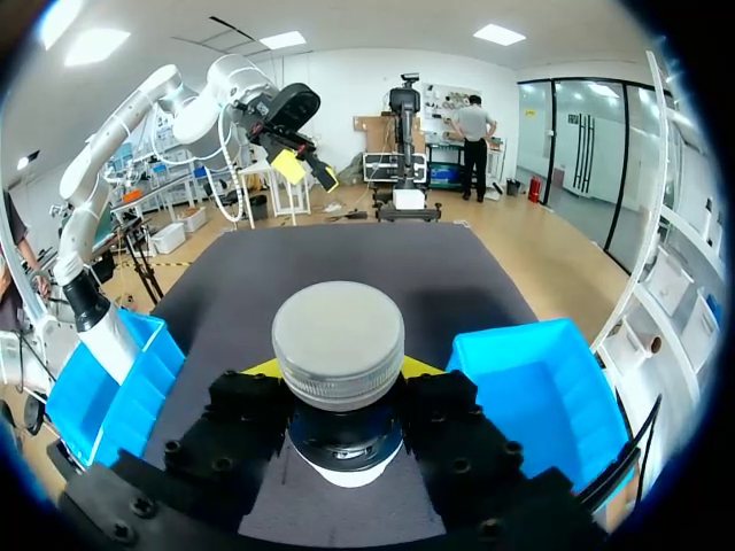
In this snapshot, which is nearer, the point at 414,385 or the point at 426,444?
the point at 426,444

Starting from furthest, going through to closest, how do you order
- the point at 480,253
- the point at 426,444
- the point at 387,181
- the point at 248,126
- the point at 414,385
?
the point at 387,181, the point at 480,253, the point at 248,126, the point at 414,385, the point at 426,444

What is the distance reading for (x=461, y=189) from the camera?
11.219 feet

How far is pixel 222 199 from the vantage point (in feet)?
7.265

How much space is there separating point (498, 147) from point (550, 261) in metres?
2.685

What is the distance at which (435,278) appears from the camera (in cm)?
41.2

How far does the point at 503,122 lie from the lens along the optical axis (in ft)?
10.562

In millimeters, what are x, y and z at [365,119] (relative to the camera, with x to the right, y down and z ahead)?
(185, -2327, 3286)

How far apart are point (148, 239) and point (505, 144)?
562.3cm

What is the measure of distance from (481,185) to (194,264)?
343.2 centimetres

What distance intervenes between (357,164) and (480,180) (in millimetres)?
1951

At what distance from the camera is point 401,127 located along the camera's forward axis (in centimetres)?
202.2

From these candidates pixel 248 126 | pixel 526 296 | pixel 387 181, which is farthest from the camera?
pixel 387 181

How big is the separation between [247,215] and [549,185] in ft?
14.761

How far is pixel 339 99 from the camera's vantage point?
3.303 meters

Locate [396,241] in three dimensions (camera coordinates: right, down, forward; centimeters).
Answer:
(9.4, -6.0, 52.8)

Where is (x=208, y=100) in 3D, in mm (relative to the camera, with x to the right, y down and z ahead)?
(-270, -313, 308)

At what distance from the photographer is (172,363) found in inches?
9.31

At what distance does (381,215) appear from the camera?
2362mm

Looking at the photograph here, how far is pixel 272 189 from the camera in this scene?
261.3cm

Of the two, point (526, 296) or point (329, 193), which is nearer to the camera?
point (526, 296)

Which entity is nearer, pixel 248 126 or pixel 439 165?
pixel 248 126

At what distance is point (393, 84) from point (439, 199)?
2159 mm
